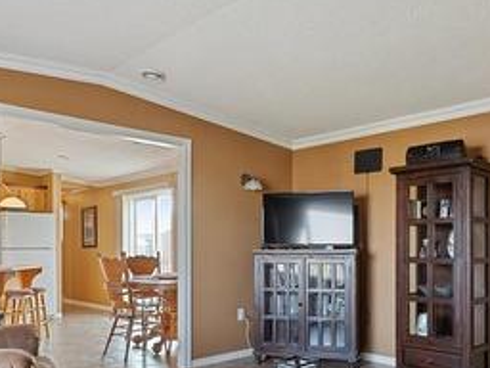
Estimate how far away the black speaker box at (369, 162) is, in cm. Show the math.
Edge pixels: (353, 160), (383, 160)
True size ≈ 29.2 cm
Size in the image = 383 - 353 = 30 px
Focal length ≈ 490 px
Distance = focal length · true size / size in the image = 490 · 29.2 / 30 = 476.9 cm
